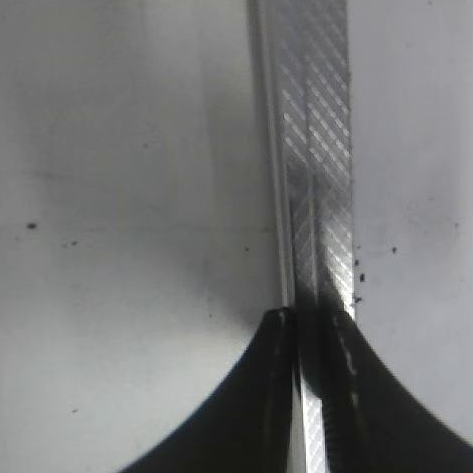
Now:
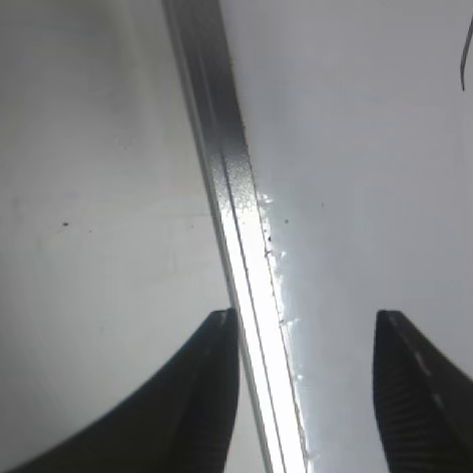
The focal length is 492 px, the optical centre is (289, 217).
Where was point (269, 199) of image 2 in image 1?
moved
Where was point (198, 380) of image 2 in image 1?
on the gripper
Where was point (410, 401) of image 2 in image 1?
on the gripper
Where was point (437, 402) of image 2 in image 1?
on the gripper
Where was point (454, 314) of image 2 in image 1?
out of view
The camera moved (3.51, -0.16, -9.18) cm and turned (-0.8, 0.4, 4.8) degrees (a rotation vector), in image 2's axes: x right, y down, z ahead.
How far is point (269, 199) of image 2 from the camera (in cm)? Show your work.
Same point in image 1: it moved, so can't triangulate
Depth by eye ≈ 22.0 cm
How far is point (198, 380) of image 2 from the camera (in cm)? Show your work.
Same point in image 1: it moves with the camera, so can't triangulate
Depth by eye ≈ 8.6 cm
